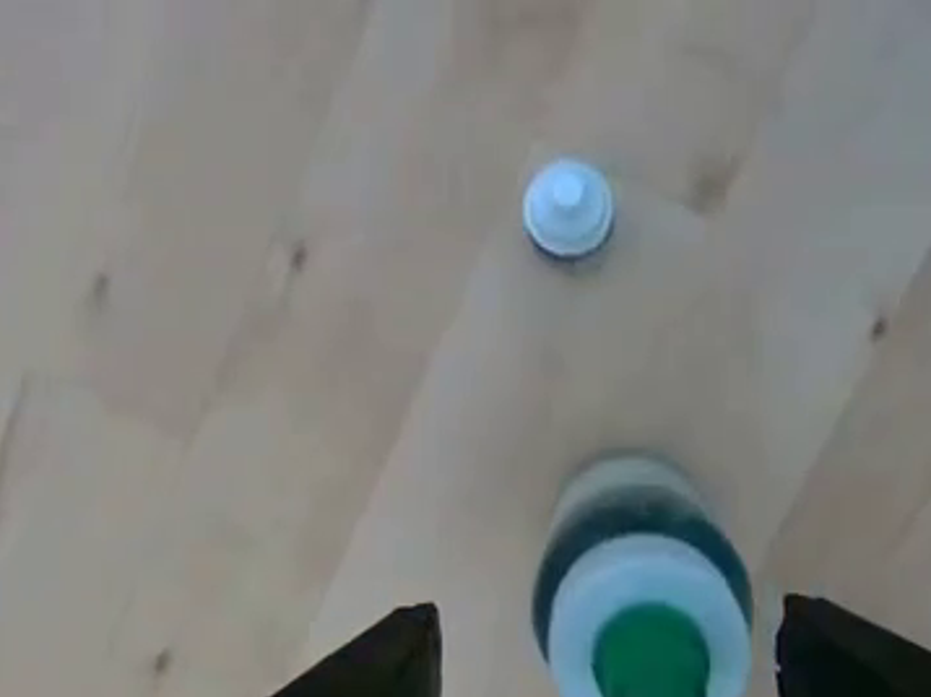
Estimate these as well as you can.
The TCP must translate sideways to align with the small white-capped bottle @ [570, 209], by 0.1 cm left.
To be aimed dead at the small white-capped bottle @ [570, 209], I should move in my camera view up.
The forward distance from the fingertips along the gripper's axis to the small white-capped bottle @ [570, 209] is 8.3 cm.
